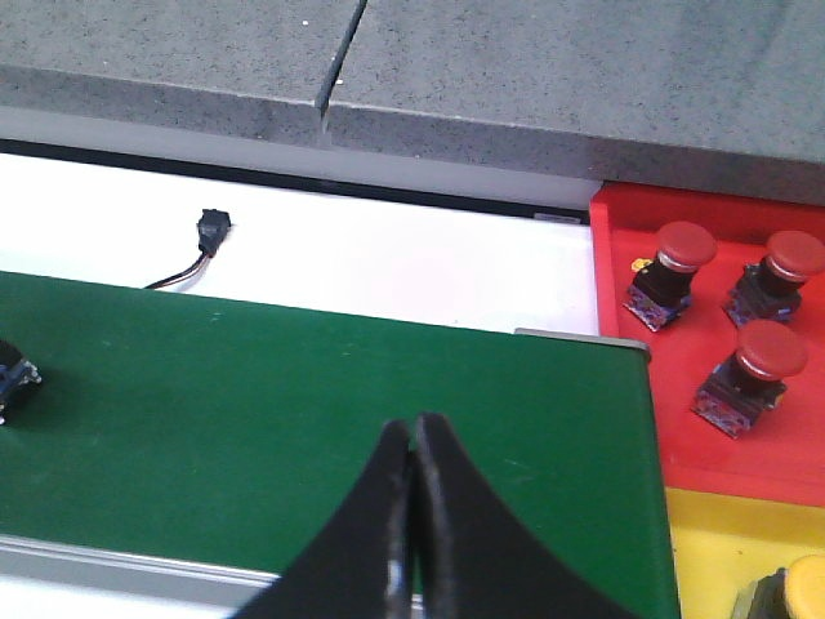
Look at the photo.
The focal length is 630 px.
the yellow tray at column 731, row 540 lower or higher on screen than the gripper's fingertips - Lower
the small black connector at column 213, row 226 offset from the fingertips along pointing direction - 37.9 cm
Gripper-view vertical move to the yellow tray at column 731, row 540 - Down
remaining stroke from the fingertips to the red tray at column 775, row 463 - 23.7 cm
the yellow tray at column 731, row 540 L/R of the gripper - Right
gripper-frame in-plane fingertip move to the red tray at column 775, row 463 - Right 22.2 cm, then down 16.5 cm
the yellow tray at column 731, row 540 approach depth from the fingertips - 19.7 cm
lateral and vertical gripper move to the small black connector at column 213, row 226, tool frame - Left 15.6 cm, then down 5.2 cm
